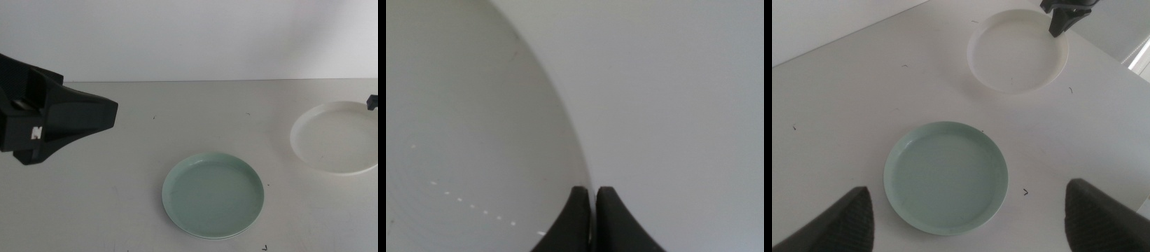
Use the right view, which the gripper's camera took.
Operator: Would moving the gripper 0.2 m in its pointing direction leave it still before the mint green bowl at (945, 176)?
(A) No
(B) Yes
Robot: B
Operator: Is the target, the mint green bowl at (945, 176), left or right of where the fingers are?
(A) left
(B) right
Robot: A
